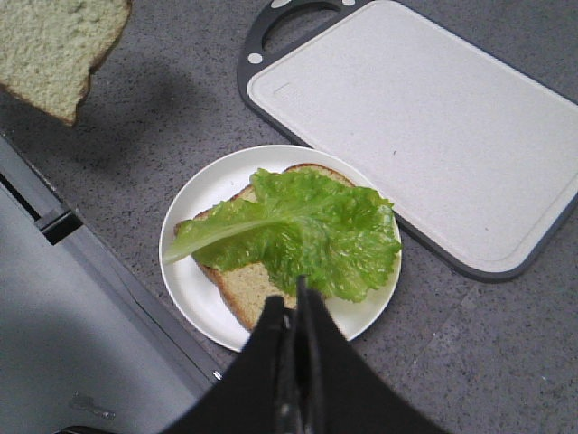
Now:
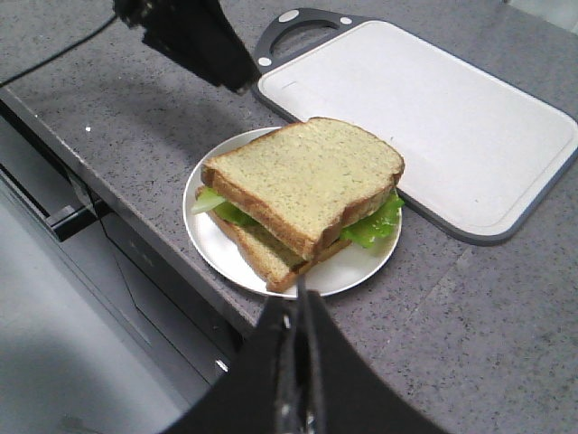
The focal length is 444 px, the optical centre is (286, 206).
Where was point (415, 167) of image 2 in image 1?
[420, 189]
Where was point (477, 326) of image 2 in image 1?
[480, 381]
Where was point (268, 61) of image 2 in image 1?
[259, 58]
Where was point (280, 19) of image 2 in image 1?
[273, 5]
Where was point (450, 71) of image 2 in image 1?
[463, 64]
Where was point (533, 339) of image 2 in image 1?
[541, 395]
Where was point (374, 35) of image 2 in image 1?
[379, 19]
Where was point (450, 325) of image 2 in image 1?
[451, 380]
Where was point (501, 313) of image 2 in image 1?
[508, 364]
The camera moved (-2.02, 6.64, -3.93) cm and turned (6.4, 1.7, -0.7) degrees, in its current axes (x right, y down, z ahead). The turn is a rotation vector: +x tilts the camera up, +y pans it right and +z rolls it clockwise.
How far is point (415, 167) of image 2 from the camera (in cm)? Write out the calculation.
In image 1: (420, 189)
Lens distortion: small
Corrected for the turn = (420, 189) rotated by (-6.4, -1.7, 0.7) degrees = (406, 240)
Parallax in y = 240 - 167 = 73 px
Pixels from centre = 240 - 206 = 34 px
Depth = (focal length * move down - pixels from centre * move ahead) / parallax = (444 * 6.64 - 34 * (-3.93)) / 73 = (2948.16 - (-133.62)) / 73 = 3081.78 / 73 = 42.2 cm
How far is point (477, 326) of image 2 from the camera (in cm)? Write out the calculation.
In image 1: (480, 381)
Lens distortion: small
Corrected for the turn = (480, 381) rotated by (-6.4, -1.7, 0.7) degrees = (472, 441)
Parallax in y = 441 - 326 = 115 px
Pixels from centre = 441 - 206 = 235 px
Depth = (focal length * move down - pixels from centre * move ahead) / parallax = (444 * 6.64 - 235 * (-3.93)) / 115 = (2948.16 - (-923.55)) / 115 = 3871.71 / 115 = 33.7 cm
